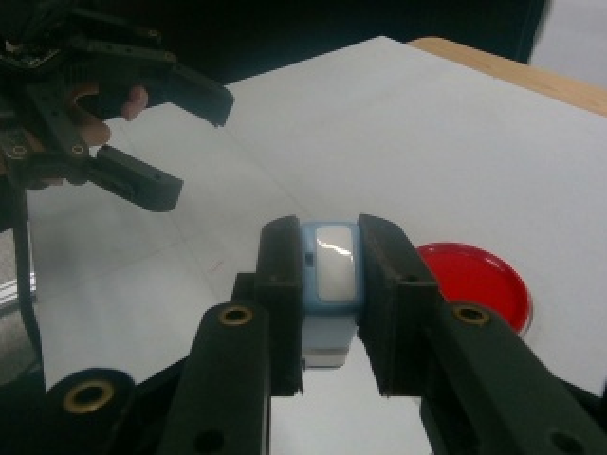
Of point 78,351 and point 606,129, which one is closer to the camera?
point 78,351

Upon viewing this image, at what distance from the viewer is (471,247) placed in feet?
0.851

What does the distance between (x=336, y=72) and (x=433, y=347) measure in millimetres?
486

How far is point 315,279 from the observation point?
0.297 ft

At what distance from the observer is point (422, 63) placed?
0.512 meters

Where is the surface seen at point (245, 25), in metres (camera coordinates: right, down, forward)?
(-0.125, -0.437, 0.885)

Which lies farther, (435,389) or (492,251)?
(492,251)

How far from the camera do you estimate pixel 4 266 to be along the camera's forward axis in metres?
1.305

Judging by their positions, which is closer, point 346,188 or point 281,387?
point 281,387

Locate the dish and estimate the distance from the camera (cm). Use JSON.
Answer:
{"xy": [477, 279], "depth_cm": 24.4}

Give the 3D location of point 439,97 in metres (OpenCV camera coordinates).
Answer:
(0.144, -0.139, 0.443)

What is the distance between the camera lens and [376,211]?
1.036 ft

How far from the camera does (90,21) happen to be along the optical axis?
21.8 centimetres

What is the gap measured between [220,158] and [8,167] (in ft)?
0.748

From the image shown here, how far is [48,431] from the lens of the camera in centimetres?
5.0

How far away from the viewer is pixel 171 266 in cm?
29.0

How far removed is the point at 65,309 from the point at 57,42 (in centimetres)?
16.7

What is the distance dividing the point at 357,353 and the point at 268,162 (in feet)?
0.683
